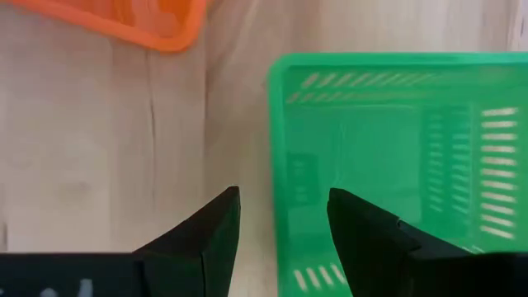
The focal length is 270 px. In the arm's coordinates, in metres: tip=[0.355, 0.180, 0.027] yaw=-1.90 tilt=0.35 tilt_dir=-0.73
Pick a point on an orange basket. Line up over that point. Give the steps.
Orange basket: at (158, 24)
Where the gripper would land: (272, 181)
Gap right in the image ~ -0.058 m
Gap up in the image ~ 0.079 m
Image right, in the arm's axes = (cos(yaw), sin(yaw)) = (cos(-1.90), sin(-1.90)) = (-0.323, -0.946)
Image up, in the arm's axes = (-sin(yaw), cos(yaw)) = (0.946, -0.323)
Move = gap right * image right + gap up * image up = -0.058 * (-0.323, -0.946) + 0.079 * (0.946, -0.323) = (0.093, 0.029) m
Goal = tip + move = (0.355, 0.180) + (0.093, 0.029) = (0.448, 0.209) m
Length of the move = sqrt(0.093**2 + 0.029**2) = 0.097 m
Lined up before moving (within 0.02 m)? 0.097 >= 0.02, so no
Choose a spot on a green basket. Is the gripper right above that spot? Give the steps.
Green basket: at (398, 124)
Where the gripper would land: (272, 181)
Gap right in the image ~ 0.076 m
Gap up in the image ~ 0.031 m
Image right, in the arm's axes = (cos(yaw), sin(yaw)) = (cos(-1.90), sin(-1.90)) = (-0.323, -0.946)
Image up, in the arm's axes = (-sin(yaw), cos(yaw)) = (0.946, -0.323)
Move = gap right * image right + gap up * image up = 0.076 * (-0.323, -0.946) + 0.031 * (0.946, -0.323) = (0.005, -0.082) m
Goal = tip + move = (0.355, 0.180) + (0.005, -0.082) = (0.360, 0.098) m
Length of the move = sqrt(0.005**2 + (-0.082)**2) = 0.082 m
Lined up (within 0.02 m)? 0.082 >= 0.02, so no
